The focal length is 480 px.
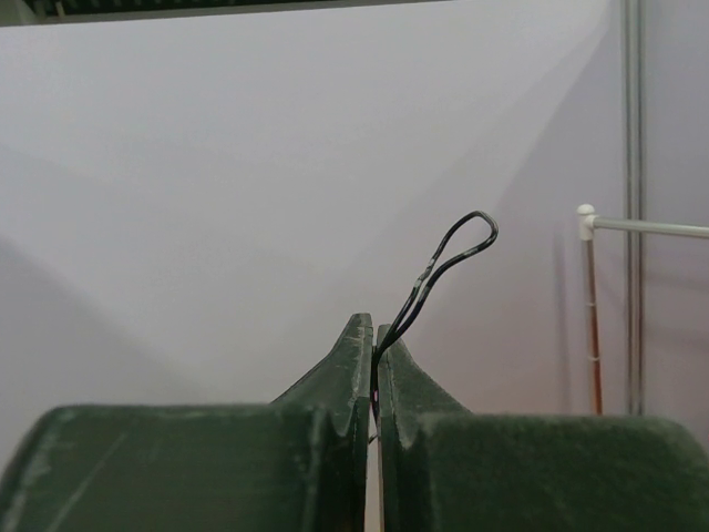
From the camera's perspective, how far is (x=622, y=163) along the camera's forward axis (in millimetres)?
946

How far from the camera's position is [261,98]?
67.8 cm

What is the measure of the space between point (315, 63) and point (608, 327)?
82.2 cm

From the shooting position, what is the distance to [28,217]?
1.993 ft

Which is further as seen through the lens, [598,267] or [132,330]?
[598,267]

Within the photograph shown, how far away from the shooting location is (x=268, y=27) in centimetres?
66.1

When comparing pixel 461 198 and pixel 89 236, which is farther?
pixel 461 198

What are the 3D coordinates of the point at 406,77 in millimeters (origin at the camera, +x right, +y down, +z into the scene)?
(81, -296, 748)

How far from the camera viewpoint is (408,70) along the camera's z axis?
29.40 inches

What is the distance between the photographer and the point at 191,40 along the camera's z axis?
0.632 metres

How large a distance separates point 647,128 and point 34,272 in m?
1.054

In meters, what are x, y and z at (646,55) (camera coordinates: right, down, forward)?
(0.550, -0.396, 0.871)

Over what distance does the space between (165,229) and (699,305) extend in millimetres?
965

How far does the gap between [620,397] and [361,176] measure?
2.711 ft

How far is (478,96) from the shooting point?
31.50 inches

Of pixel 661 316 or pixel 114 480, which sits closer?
pixel 114 480

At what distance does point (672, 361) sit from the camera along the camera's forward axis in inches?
38.36

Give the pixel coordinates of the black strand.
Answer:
[454, 255]
